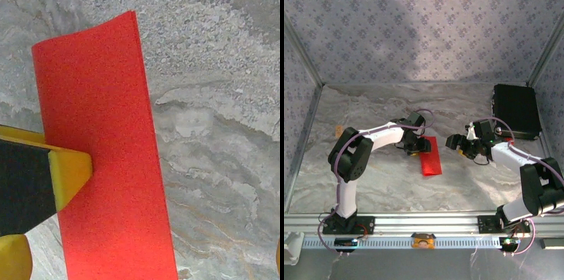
Q: Camera view: the paper at <106, 202> left or right of the gripper?
A: left
Q: From the tips of the fingers, how far forward along the approach axis is the paper at <106, 202>? Roughly is fine.
A: 10 cm
